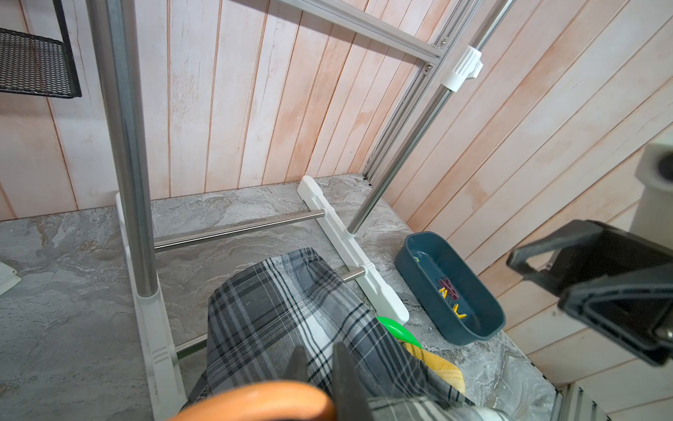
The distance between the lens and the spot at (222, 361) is 18.1 cm.
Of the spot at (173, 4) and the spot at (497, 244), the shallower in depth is the spot at (173, 4).
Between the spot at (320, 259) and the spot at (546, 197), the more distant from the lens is the spot at (546, 197).
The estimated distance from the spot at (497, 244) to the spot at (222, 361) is 70.4 cm.
